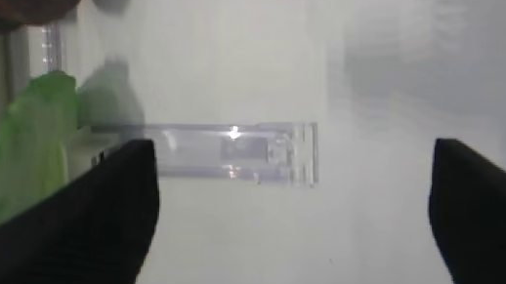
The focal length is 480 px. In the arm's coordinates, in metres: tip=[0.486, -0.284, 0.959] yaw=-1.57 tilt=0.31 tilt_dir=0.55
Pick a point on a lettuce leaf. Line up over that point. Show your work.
Lettuce leaf: at (23, 145)
Going straight down, the gripper lands at: (337, 81)
Gap right in the image ≈ -0.152 m
Gap up in the image ≈ -0.028 m
Image right, in the arm's axes = (cos(yaw), sin(yaw)) = (cos(-1.57), sin(-1.57)) = (0.001, -1.000)
Image up, in the arm's axes = (-sin(yaw), cos(yaw)) = (1.000, 0.001)
Move = gap right * image right + gap up * image up = -0.152 * (0.001, -1.000) + (-0.028) * (1.000, 0.001) = (-0.028, 0.152) m
New position = tip + move = (0.486, -0.284) + (-0.028, 0.152) = (0.458, -0.132) m
Distance to move = sqrt((-0.028)^2 + 0.152^2) = 0.155 m
Lined up already (within 0.02 m)? 0.155 >= 0.02, so no
